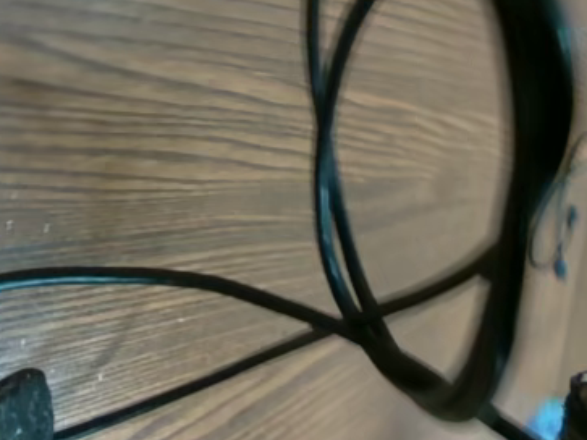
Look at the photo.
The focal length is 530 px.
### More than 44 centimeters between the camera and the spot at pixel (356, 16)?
no

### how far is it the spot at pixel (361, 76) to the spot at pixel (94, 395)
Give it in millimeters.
222 millimeters

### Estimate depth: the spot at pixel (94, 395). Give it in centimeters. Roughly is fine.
22 centimeters

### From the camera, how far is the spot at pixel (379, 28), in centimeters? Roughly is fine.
32 centimeters

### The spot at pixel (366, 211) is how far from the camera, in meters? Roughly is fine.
0.35 meters

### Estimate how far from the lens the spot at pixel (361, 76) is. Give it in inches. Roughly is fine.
12 inches

